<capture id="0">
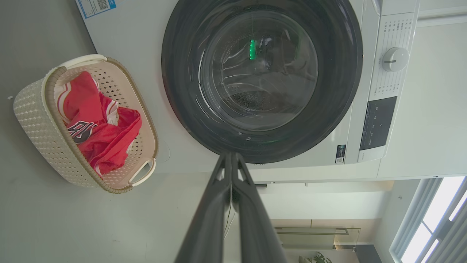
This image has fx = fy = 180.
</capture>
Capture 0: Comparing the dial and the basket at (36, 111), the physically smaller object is the dial.
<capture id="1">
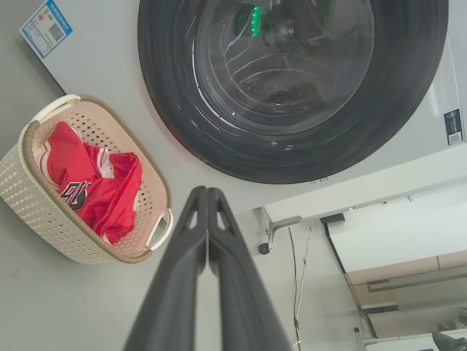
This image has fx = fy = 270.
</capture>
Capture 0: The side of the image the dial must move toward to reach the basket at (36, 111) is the left.
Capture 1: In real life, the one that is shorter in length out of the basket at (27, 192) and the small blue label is the small blue label.
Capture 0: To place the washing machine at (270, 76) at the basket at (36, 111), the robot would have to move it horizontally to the left in the image.
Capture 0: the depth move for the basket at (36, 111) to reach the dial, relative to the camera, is farther
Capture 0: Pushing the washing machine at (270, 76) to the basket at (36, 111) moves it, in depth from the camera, closer
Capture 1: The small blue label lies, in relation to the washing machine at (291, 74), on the left side of it in the image.
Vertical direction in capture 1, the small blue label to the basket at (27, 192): down.
